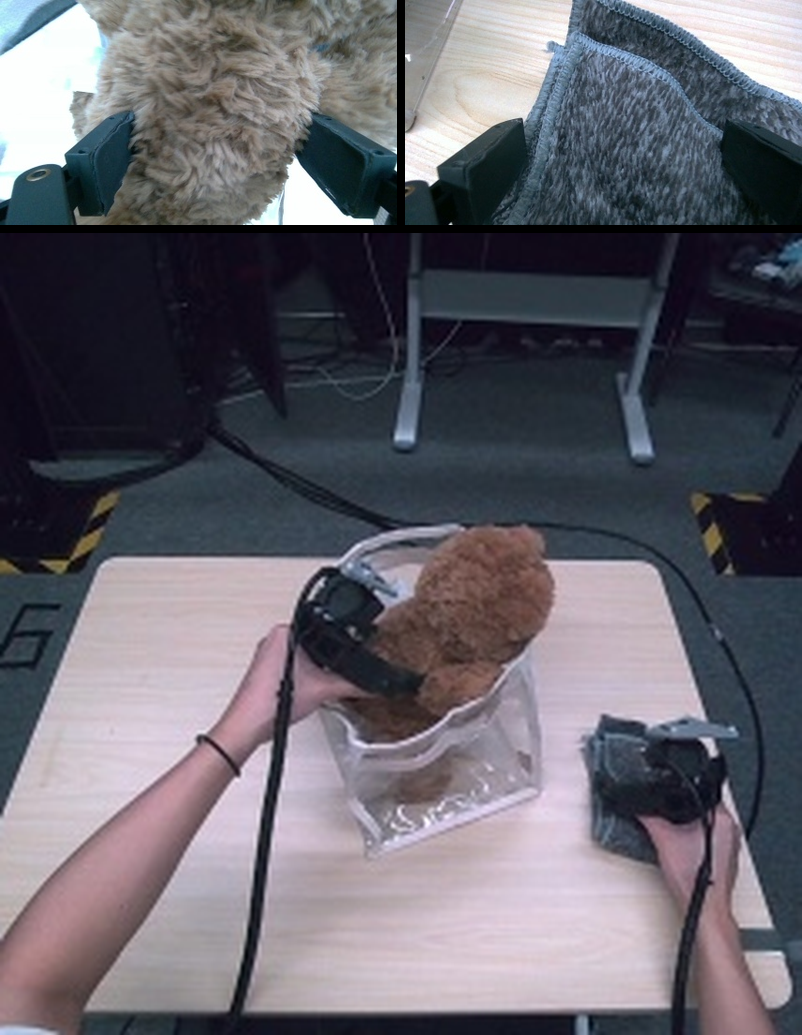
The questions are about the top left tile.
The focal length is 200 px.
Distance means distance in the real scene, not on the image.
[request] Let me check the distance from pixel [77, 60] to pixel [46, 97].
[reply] 66 mm
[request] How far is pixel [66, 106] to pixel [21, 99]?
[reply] 58 mm
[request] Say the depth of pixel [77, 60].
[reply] 293 mm
